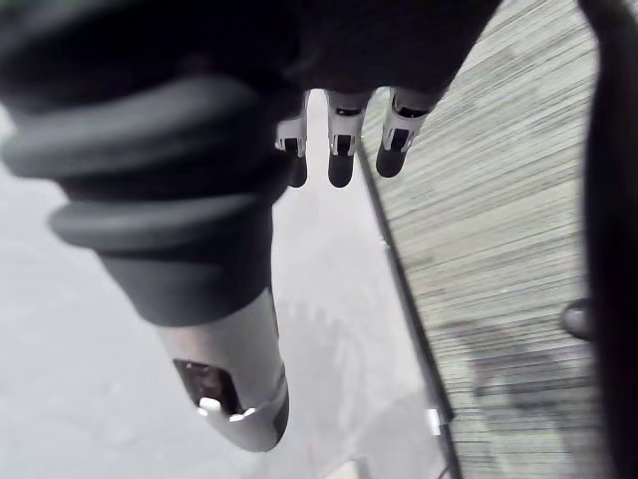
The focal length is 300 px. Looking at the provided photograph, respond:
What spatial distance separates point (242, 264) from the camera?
60mm

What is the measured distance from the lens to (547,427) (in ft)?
1.597

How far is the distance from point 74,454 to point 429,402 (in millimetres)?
587

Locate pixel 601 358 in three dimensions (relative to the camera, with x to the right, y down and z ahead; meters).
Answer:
(0.461, 0.173, 0.466)

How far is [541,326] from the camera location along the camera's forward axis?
51.5 centimetres

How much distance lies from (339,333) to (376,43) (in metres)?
0.480

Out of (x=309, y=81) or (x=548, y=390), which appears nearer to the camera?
(x=309, y=81)

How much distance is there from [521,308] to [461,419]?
0.767 feet

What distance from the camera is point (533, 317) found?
0.524m

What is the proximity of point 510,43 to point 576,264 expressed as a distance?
46.9cm

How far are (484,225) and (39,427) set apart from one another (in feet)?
2.210

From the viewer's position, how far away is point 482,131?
0.621m

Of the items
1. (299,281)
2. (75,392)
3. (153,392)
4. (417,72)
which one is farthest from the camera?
(299,281)

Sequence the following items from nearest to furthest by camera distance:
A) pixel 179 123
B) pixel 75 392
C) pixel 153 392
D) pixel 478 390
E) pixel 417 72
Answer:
pixel 179 123 < pixel 417 72 < pixel 75 392 < pixel 153 392 < pixel 478 390

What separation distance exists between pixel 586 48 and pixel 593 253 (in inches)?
15.18

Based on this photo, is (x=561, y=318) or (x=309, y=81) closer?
(x=309, y=81)

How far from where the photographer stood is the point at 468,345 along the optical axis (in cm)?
57.4

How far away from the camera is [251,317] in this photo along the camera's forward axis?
0.067m

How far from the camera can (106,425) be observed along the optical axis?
0.205 meters

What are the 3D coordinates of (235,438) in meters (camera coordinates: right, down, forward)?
(-0.021, 0.053, 0.084)

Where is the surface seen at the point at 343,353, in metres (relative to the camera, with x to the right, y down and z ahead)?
(0.054, 0.168, 0.487)

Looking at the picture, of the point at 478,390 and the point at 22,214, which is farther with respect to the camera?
the point at 478,390

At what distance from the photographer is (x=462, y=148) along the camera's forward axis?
640 mm
